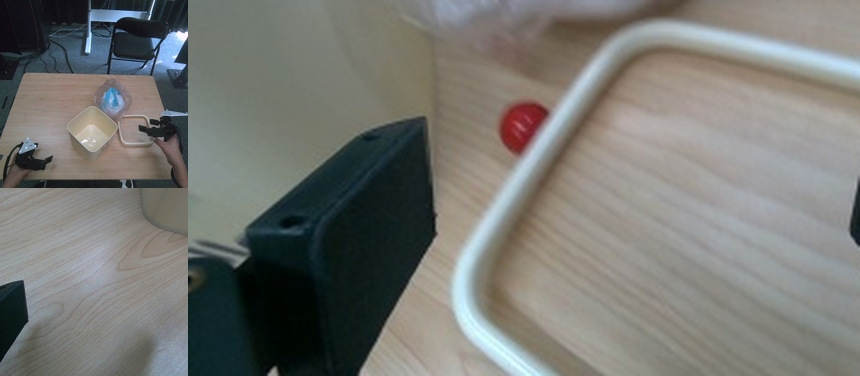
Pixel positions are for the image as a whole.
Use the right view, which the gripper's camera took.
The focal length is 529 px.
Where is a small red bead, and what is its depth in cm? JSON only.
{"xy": [524, 124], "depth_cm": 23.1}
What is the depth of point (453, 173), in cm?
25.5
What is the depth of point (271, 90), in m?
0.190
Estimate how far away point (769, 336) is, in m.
0.176
